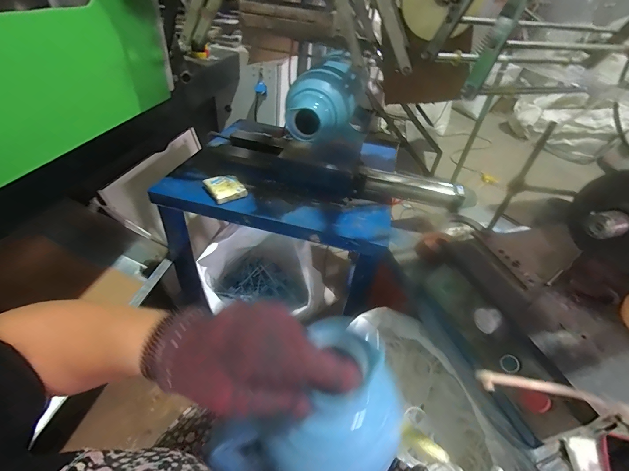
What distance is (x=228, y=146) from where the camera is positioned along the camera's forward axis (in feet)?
3.10

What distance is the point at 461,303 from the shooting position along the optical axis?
2.001 feet

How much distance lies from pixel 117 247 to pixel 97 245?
0.06 m

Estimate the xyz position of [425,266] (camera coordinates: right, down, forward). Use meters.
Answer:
(0.274, 0.076, 0.752)

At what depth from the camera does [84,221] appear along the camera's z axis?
0.94m

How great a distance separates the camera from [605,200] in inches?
16.55

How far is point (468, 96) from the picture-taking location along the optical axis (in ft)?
1.63

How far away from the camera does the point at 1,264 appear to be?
847mm

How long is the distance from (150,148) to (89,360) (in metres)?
0.94

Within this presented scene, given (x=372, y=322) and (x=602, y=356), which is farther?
(x=372, y=322)

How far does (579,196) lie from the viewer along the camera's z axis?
0.46 metres

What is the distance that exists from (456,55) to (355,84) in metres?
0.23

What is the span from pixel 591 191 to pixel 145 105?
92.5 cm

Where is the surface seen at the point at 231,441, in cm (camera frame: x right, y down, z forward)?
(-7.9, 19.7, 29.2)

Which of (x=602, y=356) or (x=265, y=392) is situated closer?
(x=265, y=392)

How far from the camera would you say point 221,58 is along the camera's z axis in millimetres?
1284

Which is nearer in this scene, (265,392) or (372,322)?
(265,392)

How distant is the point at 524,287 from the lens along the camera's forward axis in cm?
55.6

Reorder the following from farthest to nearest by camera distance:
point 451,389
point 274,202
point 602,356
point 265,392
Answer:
point 274,202 → point 451,389 → point 602,356 → point 265,392

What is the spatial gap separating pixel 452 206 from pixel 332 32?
20.12 inches

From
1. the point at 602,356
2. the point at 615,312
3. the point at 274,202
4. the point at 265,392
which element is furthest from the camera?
the point at 274,202

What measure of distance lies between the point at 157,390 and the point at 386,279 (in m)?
0.80

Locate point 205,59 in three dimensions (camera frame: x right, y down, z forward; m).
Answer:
(-0.427, -0.690, 1.197)
